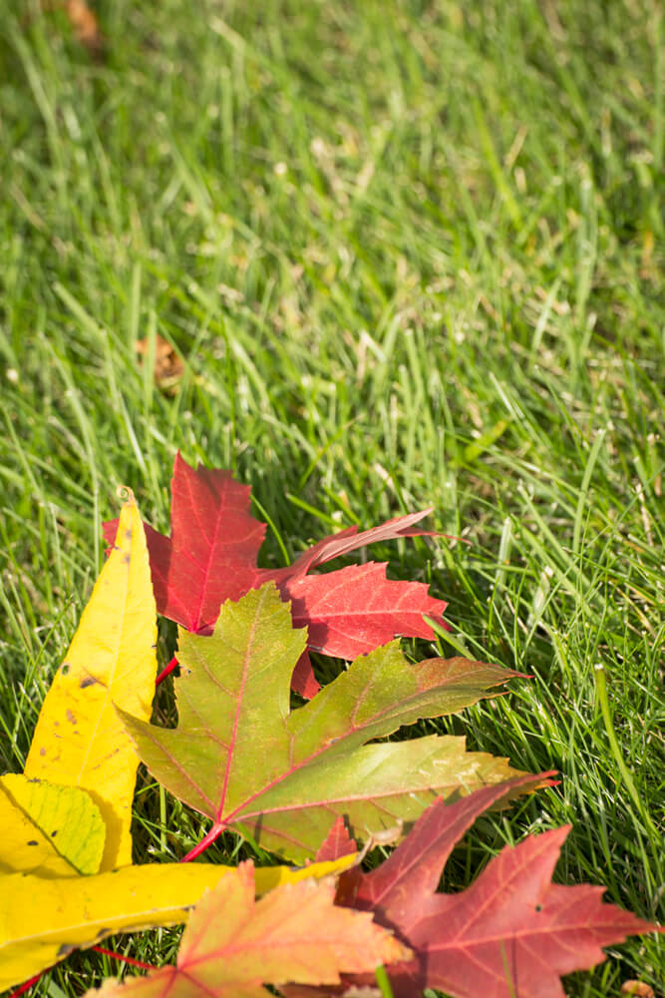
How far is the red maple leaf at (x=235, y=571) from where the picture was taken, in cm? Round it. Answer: Roughly 30 centimeters.
